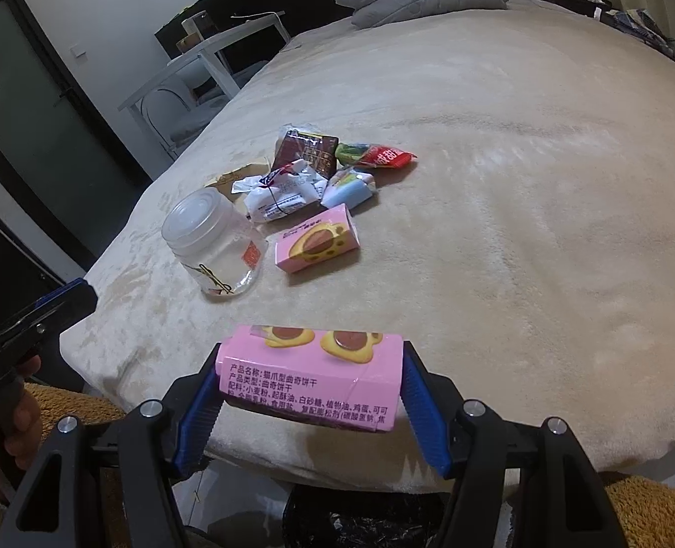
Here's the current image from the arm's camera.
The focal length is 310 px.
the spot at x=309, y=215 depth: 27.6 cm
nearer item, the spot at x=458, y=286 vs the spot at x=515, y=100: The spot at x=458, y=286
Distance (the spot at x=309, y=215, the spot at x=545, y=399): 23.7 cm
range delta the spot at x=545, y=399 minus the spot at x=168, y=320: -13.1 cm
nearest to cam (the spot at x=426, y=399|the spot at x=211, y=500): The spot at x=426, y=399
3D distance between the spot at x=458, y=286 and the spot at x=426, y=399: 11.8 cm
